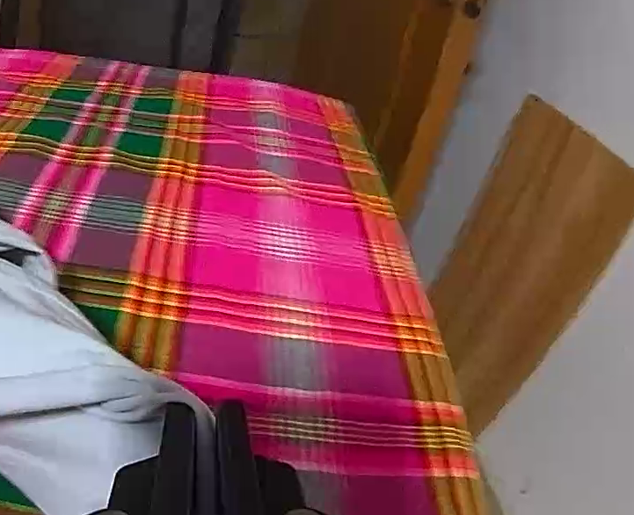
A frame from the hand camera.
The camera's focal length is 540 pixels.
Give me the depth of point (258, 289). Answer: 11.4 inches
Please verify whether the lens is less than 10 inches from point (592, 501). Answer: No
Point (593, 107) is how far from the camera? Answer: 30.8 inches
